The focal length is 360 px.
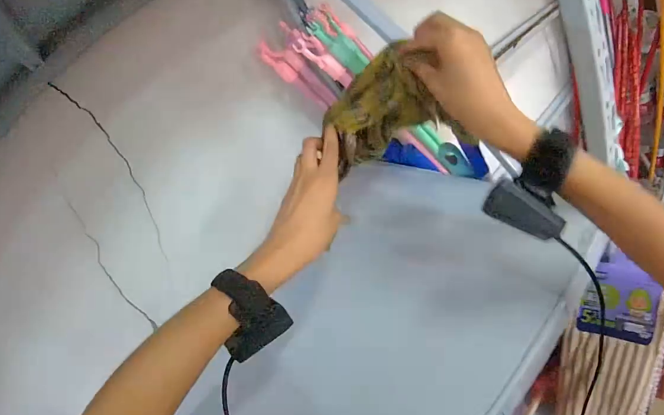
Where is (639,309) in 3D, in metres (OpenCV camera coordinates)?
(0.373, 0.128, 0.316)

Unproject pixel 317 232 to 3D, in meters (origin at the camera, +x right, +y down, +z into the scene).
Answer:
(-0.013, 0.023, 0.338)

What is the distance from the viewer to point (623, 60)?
957mm

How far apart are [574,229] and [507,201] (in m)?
0.140

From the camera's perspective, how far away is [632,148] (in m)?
0.961

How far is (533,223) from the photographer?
0.864ft

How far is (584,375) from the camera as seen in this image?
38.6cm

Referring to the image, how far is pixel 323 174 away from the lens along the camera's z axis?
36.1cm

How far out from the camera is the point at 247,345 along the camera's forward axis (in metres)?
0.305

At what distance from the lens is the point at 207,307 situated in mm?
269

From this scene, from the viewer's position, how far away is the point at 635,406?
31.9 cm

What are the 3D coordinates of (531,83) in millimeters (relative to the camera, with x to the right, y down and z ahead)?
(713, -479, 1143)

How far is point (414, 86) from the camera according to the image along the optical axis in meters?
0.348
